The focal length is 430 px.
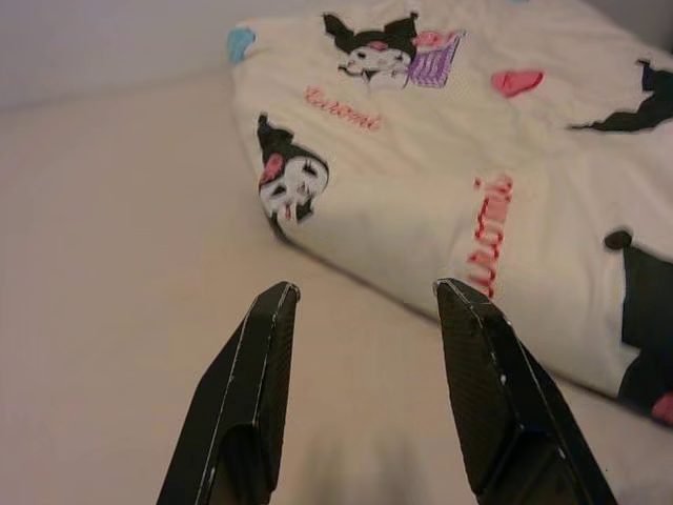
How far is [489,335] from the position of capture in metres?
0.082

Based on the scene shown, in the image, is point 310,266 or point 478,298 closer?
point 478,298

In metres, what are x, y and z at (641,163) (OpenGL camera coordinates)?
(0.267, 0.081, -0.382)

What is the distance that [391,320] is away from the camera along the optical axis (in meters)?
0.397

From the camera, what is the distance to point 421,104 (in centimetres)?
65.6

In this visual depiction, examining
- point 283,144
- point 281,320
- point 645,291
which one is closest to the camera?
point 281,320

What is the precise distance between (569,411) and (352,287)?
1.166 feet

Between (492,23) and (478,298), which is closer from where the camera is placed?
(478,298)

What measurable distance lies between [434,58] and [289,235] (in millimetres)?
486

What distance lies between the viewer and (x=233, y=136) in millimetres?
647

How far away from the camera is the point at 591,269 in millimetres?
333

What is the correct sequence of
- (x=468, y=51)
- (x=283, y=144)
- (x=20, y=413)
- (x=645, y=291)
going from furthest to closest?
(x=468, y=51)
(x=283, y=144)
(x=20, y=413)
(x=645, y=291)

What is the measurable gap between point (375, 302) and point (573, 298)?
0.544 ft

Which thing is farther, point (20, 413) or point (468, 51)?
point (468, 51)

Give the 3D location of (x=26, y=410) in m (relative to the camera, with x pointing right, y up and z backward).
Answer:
(-0.269, -0.134, -0.375)

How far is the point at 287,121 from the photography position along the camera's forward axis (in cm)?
58.3

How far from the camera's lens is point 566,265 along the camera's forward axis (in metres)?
0.340

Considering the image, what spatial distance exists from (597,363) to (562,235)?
0.102 m

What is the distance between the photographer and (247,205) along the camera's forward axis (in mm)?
522

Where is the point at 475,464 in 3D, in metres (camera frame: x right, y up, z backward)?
(0.026, -0.040, -0.084)

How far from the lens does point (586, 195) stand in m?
0.372

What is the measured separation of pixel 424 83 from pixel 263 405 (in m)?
0.714

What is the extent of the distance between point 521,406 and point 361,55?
798 mm
